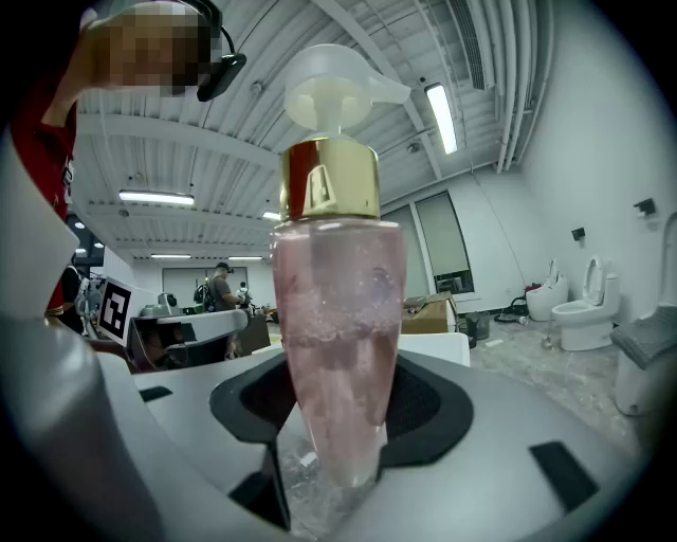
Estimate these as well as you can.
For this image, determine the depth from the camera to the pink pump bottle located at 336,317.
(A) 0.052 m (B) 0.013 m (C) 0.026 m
(A) 0.052 m
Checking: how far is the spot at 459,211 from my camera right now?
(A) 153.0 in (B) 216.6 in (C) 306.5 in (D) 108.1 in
(D) 108.1 in
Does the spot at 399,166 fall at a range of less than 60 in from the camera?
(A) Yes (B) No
(B) No
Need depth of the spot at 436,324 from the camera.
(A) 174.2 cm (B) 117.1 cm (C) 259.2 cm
(A) 174.2 cm
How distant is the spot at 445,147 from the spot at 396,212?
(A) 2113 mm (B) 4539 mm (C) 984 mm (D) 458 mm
(A) 2113 mm
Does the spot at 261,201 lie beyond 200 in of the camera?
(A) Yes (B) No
(B) No
